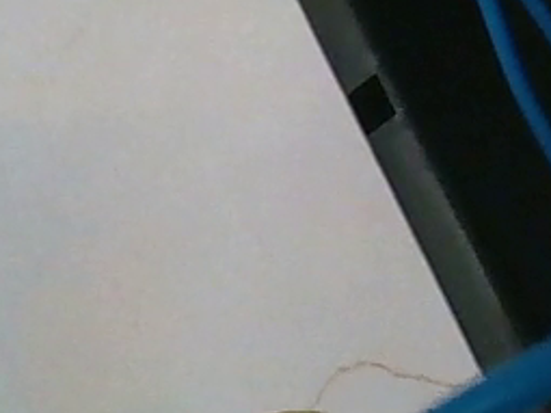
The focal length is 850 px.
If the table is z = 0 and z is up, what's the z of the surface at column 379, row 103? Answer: 79 millimeters
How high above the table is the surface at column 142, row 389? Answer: 0 millimeters
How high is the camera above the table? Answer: 175 millimeters
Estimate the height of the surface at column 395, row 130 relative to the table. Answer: 79 millimeters
